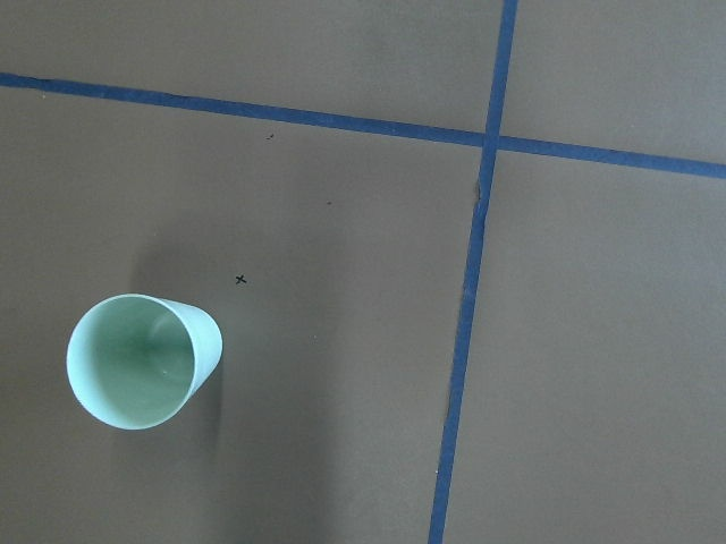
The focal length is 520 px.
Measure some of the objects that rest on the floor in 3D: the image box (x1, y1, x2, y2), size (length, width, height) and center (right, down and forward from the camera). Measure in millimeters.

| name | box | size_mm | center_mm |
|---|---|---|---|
| light green cup | [67, 294, 222, 430] | [77, 75, 79] | [-132, 53, 344] |

